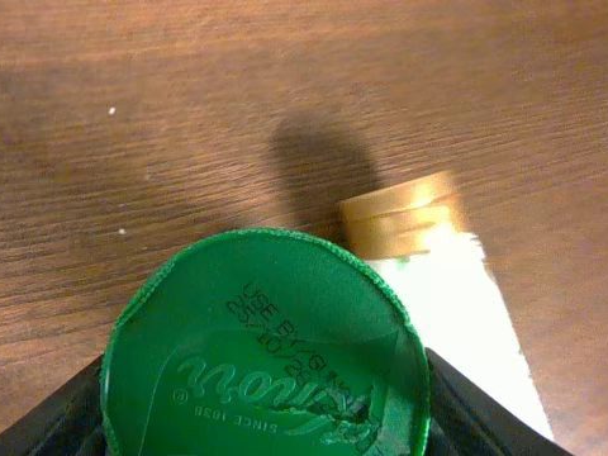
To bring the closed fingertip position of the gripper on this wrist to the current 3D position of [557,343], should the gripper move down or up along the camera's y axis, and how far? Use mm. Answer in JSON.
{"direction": "down", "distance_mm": 37}

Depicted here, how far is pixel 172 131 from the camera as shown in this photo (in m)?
0.18

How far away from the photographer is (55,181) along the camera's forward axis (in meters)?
0.15

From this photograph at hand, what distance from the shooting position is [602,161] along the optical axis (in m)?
0.29

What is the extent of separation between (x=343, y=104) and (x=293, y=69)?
0.03 metres

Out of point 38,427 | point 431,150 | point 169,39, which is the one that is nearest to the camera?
point 38,427

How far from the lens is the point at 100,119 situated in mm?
164

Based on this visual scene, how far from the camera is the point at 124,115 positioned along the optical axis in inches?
6.63

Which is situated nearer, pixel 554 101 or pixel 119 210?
pixel 119 210

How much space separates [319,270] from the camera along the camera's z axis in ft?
0.25

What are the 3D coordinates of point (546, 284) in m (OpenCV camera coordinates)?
(0.147, 0.034, 0.262)

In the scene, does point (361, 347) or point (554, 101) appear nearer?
point (361, 347)

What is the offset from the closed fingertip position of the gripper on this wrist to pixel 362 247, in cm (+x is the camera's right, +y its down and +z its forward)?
(3.5, -2.5, 8.9)

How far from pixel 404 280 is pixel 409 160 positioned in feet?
0.26

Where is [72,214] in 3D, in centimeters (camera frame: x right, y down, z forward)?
(-9.3, -0.5, 15.7)

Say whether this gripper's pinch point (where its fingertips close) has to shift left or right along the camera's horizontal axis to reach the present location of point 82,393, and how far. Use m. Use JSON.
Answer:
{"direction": "left", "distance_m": 0.029}

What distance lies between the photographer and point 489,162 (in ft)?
0.82

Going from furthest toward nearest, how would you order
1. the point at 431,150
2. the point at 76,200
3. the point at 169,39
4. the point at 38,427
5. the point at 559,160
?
the point at 559,160 → the point at 431,150 → the point at 169,39 → the point at 76,200 → the point at 38,427

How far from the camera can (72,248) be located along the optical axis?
156 millimetres

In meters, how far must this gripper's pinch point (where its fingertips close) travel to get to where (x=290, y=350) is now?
0.03

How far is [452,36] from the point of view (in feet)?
0.82

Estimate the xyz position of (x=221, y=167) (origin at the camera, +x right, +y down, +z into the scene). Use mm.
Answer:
(-38, -27, 184)

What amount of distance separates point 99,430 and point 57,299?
0.11 metres

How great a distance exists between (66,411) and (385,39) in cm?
22.8

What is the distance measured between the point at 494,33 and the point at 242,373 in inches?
10.76

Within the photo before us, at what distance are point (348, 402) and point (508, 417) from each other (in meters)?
0.02

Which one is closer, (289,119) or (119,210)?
(119,210)
